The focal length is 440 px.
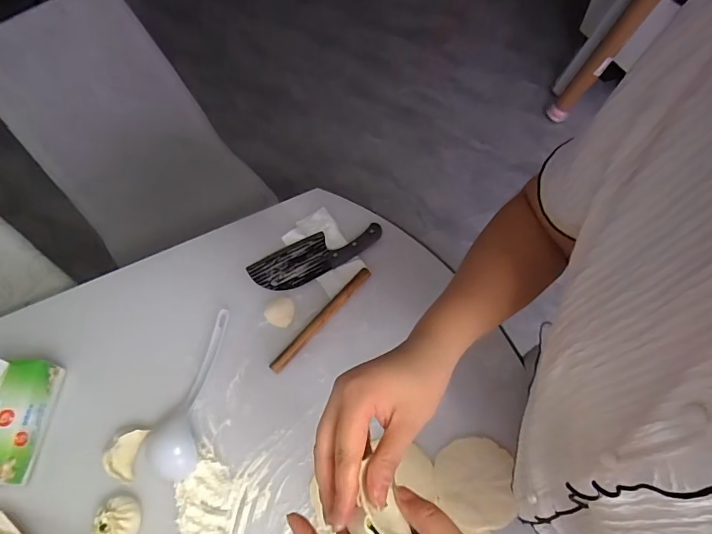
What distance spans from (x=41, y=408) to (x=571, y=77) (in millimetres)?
2131

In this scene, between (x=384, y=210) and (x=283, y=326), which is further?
(x=384, y=210)

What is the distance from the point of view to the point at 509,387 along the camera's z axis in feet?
3.001

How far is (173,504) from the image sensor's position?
63.5cm

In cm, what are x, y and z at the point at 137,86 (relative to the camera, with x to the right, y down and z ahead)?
(-60.6, -49.9, 122.1)

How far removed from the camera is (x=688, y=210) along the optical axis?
0.232 m

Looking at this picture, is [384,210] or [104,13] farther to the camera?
[384,210]

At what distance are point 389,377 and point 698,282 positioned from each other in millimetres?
189

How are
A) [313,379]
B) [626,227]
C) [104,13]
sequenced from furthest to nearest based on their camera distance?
[104,13] → [313,379] → [626,227]

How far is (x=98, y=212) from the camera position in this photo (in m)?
1.196

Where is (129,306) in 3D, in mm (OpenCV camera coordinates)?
(-410, 72, 799)

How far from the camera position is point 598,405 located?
0.933 ft

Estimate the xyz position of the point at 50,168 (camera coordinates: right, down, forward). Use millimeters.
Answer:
(-784, -254, 1132)

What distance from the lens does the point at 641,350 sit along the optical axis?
0.836 ft

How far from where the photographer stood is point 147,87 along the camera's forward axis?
1.234 m

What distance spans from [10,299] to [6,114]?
48.7 cm

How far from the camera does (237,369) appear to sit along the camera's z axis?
28.27 inches

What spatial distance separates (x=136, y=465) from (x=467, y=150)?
1.793 metres

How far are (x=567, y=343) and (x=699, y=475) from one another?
108mm

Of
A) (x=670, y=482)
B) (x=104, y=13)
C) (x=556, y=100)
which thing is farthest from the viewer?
(x=556, y=100)

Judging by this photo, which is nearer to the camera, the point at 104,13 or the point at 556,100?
the point at 104,13

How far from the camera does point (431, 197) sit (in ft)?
6.549

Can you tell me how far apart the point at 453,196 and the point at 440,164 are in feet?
0.509
